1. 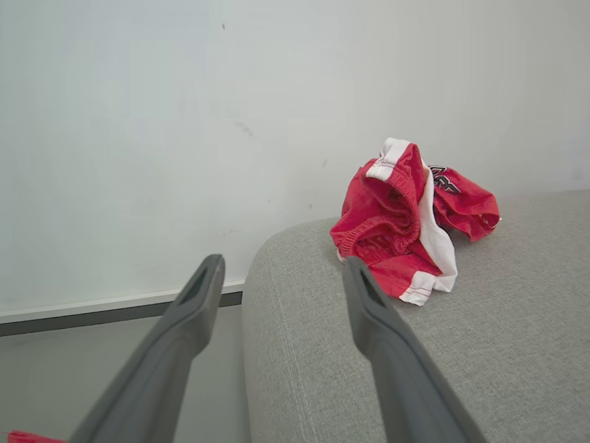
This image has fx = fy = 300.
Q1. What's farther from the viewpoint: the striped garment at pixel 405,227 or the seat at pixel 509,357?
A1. The striped garment sits farther back.

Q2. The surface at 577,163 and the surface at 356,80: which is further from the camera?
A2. The surface at 577,163.

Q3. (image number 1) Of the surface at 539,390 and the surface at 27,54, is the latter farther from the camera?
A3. yes

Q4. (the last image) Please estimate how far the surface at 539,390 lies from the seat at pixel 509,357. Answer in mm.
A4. Close to 26 mm.

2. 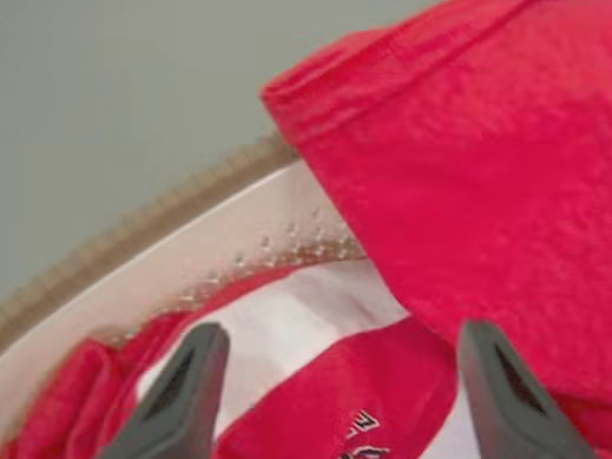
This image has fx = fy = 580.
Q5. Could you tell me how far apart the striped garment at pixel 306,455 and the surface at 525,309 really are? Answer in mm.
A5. approx 99 mm

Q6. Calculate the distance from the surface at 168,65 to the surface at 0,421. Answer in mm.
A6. 282 mm or so.

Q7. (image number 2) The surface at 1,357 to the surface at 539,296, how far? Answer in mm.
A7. Best guess: 186 mm.

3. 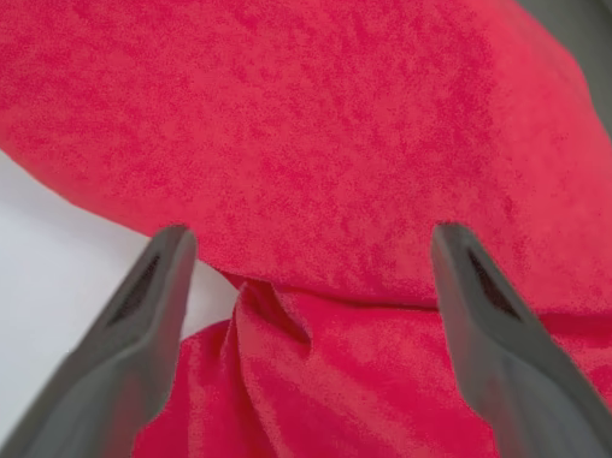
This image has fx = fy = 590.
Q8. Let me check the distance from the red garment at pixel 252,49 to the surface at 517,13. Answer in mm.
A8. Straight line: 82 mm.

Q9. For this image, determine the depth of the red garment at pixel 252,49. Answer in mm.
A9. 170 mm from the camera.

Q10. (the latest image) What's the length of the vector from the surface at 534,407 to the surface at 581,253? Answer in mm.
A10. Looks like 110 mm.

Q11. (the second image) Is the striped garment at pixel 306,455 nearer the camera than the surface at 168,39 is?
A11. yes

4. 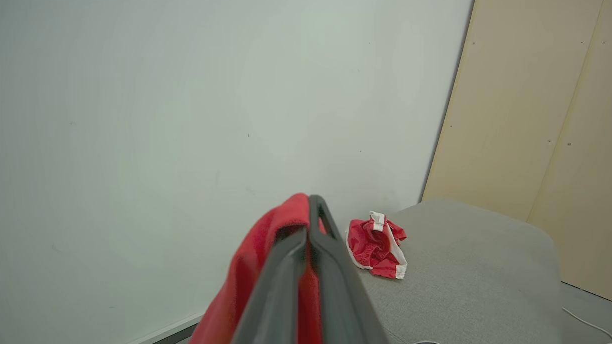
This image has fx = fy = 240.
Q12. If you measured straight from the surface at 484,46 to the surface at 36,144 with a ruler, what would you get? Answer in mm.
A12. Roughly 1757 mm.

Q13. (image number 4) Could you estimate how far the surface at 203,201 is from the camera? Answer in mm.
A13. It's about 623 mm away.

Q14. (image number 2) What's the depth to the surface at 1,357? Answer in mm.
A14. The camera is 180 mm from the surface at 1,357.

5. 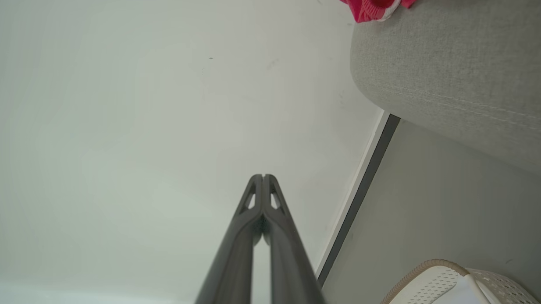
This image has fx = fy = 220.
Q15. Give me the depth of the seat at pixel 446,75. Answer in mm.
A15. 190 mm from the camera.

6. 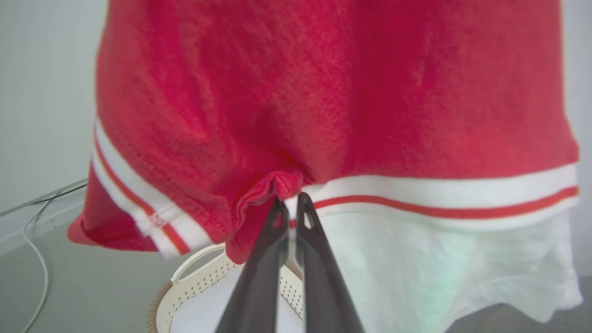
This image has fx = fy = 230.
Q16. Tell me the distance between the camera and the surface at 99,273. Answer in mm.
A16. I'd say 376 mm.

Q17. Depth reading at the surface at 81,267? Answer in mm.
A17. 389 mm, roughly.

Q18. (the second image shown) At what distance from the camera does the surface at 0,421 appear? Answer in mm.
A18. It's 184 mm away.

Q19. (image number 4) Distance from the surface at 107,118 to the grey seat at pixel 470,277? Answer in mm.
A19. 838 mm

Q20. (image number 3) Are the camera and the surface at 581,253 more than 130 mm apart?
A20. yes

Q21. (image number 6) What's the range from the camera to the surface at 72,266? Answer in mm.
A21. Depth: 389 mm.

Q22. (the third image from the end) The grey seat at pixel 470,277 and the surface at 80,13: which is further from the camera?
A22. the grey seat at pixel 470,277

